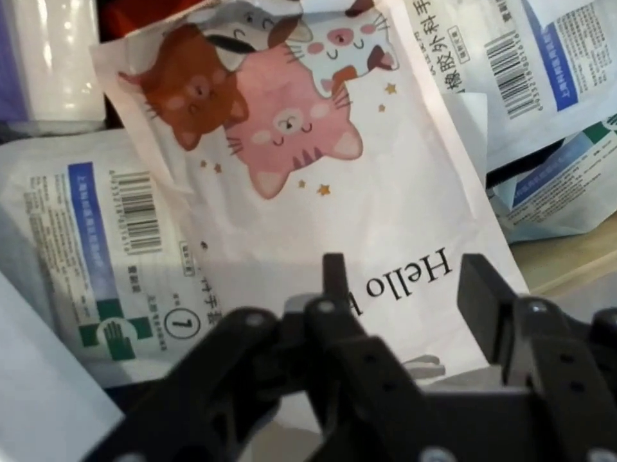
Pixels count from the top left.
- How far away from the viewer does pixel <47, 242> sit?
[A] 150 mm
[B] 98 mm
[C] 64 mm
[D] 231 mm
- D
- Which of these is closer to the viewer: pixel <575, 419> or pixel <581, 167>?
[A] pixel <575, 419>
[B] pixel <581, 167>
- A
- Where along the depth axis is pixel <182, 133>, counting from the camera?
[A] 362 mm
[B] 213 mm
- B
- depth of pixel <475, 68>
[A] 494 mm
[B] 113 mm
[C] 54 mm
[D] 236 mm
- D
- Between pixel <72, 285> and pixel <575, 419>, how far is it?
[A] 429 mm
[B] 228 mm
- B
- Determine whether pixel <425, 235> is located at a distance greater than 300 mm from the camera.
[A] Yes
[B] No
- B
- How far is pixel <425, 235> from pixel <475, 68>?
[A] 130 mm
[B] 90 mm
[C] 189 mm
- B
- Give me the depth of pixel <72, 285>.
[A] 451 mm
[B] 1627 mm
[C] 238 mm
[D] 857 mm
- C
